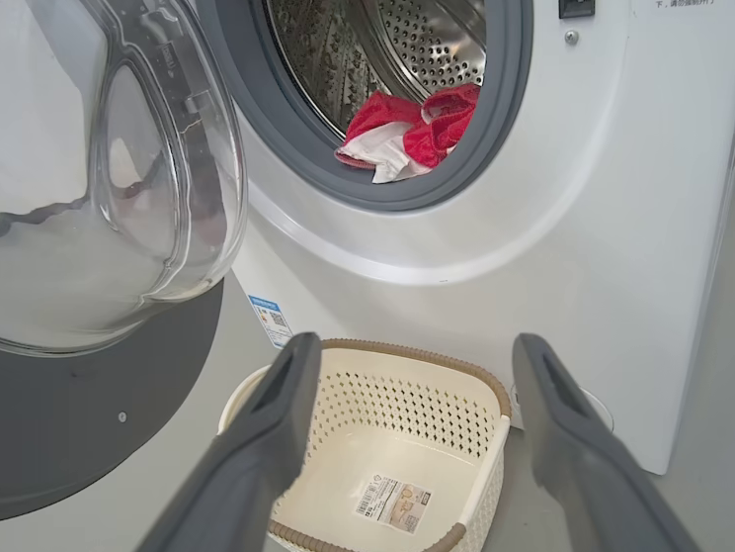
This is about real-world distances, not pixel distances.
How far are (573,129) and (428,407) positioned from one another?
0.347 m

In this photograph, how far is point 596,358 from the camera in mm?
410

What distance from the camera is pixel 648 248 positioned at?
0.323m

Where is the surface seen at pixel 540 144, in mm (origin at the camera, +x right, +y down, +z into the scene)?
(127, -95, 345)

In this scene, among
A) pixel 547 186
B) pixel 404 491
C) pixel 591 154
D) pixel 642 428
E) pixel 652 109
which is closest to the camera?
pixel 652 109

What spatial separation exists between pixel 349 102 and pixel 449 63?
0.162 metres

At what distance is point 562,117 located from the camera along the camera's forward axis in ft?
1.063

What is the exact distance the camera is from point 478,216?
1.368 feet

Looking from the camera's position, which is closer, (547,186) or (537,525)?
(547,186)

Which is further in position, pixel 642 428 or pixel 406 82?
pixel 406 82

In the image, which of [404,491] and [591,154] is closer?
[591,154]

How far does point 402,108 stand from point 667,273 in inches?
12.66

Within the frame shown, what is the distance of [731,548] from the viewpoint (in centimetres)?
40.4

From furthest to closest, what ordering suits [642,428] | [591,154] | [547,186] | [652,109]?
[642,428]
[547,186]
[591,154]
[652,109]

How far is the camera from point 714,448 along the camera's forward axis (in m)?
0.480

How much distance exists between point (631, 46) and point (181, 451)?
27.21 inches

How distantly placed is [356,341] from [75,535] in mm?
424

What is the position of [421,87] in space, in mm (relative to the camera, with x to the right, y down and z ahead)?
(66, -230, 587)

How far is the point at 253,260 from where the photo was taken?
0.648 meters

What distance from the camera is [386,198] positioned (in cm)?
46.9

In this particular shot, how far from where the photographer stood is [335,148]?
1.710 feet

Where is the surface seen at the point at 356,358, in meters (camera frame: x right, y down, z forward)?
(-0.013, 0.098, 0.574)

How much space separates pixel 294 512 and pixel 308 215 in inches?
13.14
